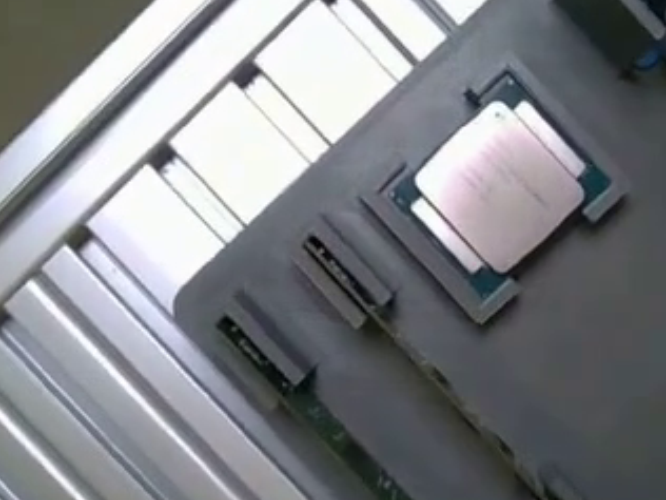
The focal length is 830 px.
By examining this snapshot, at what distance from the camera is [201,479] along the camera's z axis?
283mm

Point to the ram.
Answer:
(367, 465)

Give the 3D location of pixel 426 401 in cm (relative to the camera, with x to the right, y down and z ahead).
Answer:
(3.1, 5.0, 27.0)

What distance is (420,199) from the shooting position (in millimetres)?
262

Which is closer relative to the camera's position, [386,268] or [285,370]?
[285,370]

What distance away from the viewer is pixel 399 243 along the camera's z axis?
27.2 centimetres

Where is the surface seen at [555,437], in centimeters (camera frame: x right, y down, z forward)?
(7.3, 6.2, 26.5)

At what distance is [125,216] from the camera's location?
11.38 inches

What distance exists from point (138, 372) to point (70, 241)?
1.98 inches

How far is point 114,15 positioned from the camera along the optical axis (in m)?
1.146

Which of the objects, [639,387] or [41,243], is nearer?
[639,387]

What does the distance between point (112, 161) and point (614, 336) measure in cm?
17.8

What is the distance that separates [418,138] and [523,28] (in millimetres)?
49

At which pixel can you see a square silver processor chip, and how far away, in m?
(504, 193), 0.257 m

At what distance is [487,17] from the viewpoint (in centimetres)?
27.5

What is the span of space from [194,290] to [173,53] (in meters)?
0.080

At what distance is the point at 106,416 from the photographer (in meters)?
0.288

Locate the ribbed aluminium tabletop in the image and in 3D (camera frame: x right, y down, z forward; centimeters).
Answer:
[129,395], at (-7.0, 5.1, 28.7)

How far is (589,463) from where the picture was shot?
0.865 feet

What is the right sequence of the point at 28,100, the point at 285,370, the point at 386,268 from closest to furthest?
the point at 285,370 → the point at 386,268 → the point at 28,100
